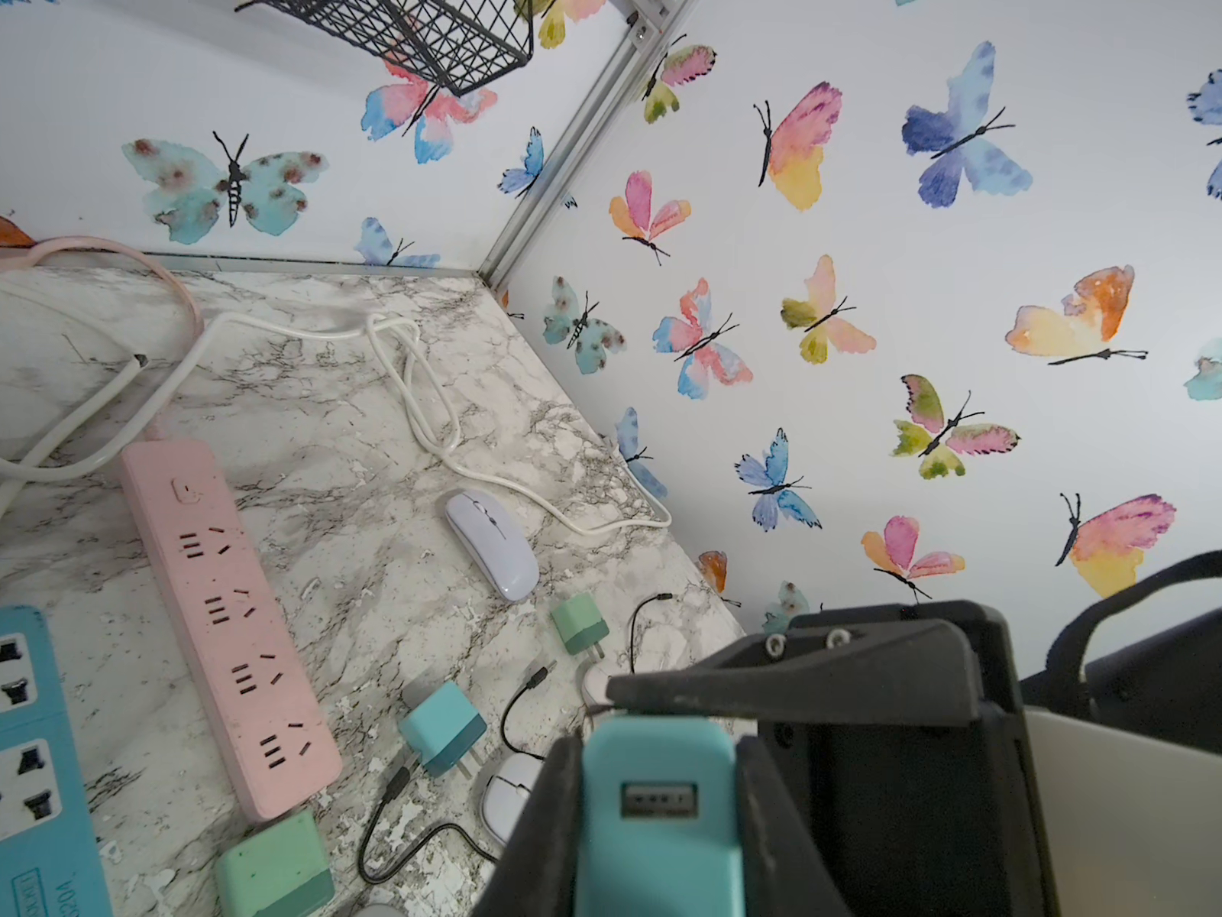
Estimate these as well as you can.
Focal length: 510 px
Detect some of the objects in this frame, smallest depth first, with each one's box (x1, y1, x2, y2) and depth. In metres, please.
1. green charger: [215, 810, 335, 917]; 0.265 m
2. pink power strip: [121, 440, 341, 823]; 0.293 m
3. white computer mouse: [445, 489, 538, 602]; 0.480 m
4. green charger: [551, 593, 609, 659]; 0.502 m

